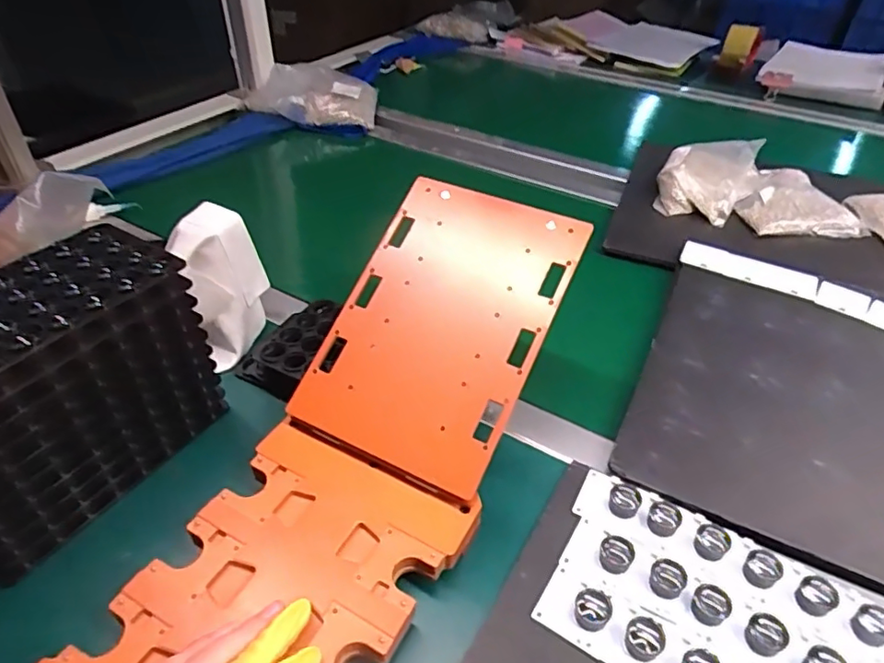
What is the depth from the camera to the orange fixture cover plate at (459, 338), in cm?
45.2
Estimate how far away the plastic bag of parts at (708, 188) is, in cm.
80.4
